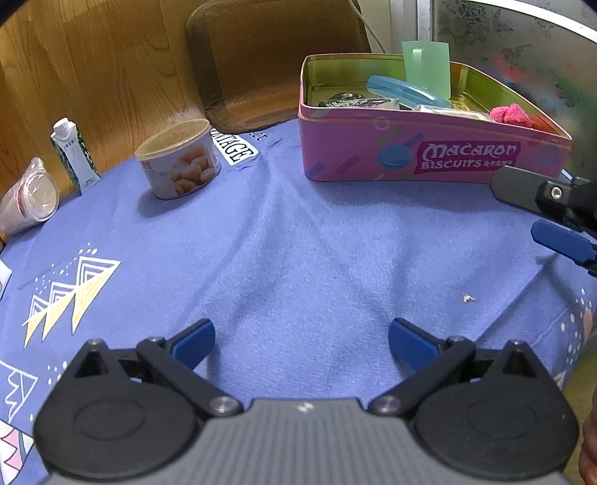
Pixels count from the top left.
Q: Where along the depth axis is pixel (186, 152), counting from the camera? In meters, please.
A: Its depth is about 0.222 meters.
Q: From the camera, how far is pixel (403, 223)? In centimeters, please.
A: It's about 19.3 centimeters away.
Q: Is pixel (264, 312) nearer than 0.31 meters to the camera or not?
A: Yes.
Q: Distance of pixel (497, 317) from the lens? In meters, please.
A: Roughly 0.137 meters from the viewpoint.
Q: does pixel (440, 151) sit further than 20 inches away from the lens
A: No.
